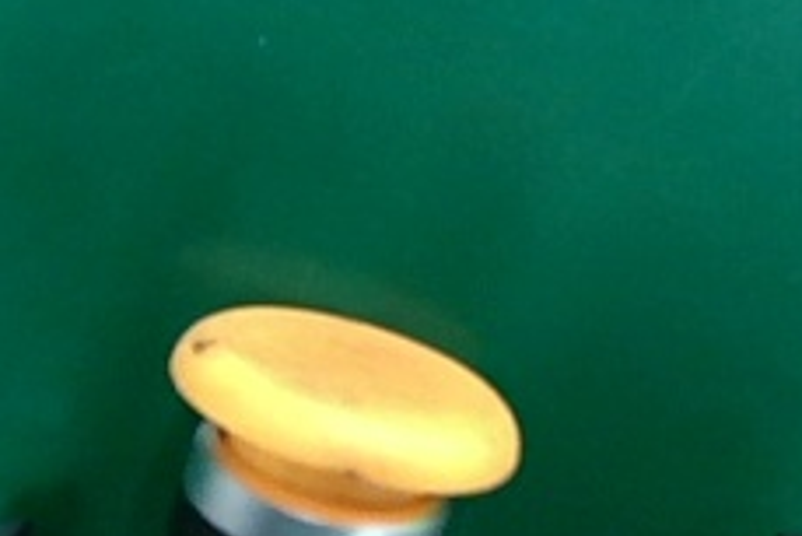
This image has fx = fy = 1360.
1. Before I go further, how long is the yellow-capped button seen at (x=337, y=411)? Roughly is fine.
4 cm
